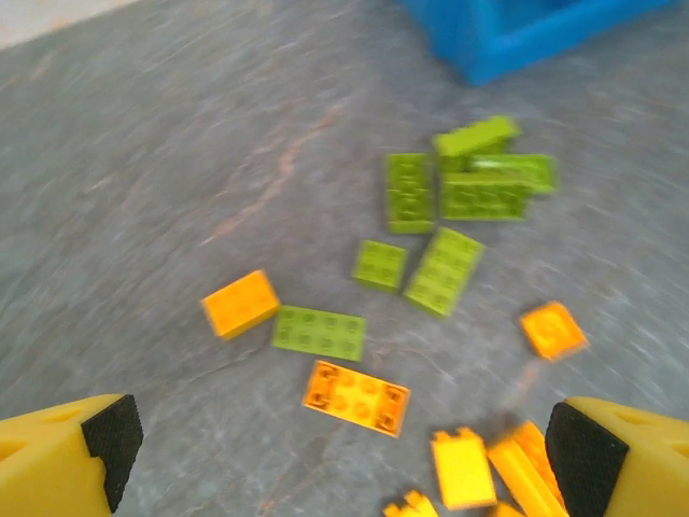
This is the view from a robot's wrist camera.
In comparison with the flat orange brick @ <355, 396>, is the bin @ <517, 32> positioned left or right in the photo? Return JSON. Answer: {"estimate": "right"}
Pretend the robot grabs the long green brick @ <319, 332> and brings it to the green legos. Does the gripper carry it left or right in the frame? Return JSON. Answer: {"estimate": "right"}
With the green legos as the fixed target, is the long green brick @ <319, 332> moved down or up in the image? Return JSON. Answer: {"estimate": "up"}
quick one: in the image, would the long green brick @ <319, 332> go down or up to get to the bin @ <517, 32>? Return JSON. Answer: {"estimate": "up"}
